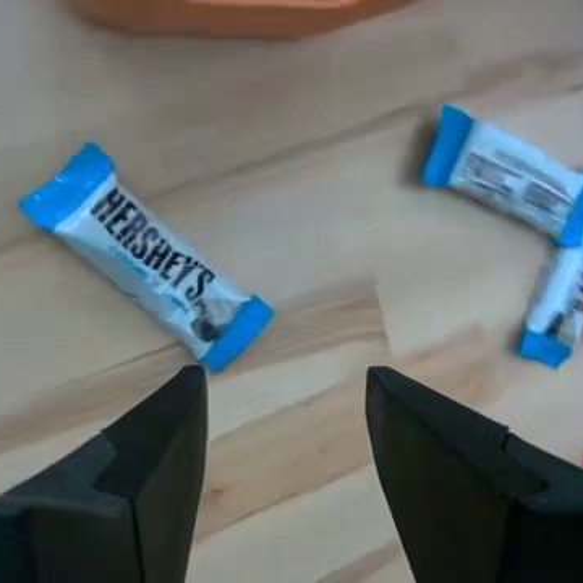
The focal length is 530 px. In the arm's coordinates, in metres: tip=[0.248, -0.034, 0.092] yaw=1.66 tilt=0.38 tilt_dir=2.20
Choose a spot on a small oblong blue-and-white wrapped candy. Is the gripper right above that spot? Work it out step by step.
Small oblong blue-and-white wrapped candy: pixel (146, 256)
Spot straight below the gripper: (189, 311)
Gap right in the picture ~ -0.015 m
Gap up in the picture ~ 0.020 m
Picture right, in the arm's axes = (cos(yaw), sin(yaw)) = (cos(1.66), sin(1.66)) = (-0.089, 0.996)
Picture up, in the arm's axes = (-sin(yaw), cos(yaw)) = (-0.996, -0.089)
Move = gap right * picture right + gap up * picture up = -0.015 * (-0.089, 0.996) + 0.020 * (-0.996, -0.089) = (-0.019, -0.017) m
Target = tip + move = (0.248, -0.034) + (-0.019, -0.017) = (0.229, -0.051) m
Distance to move = sqrt((-0.019)**2 + (-0.017)**2) = 0.025 m
Lined up (within 0.02 m)? 0.025 >= 0.02, so no
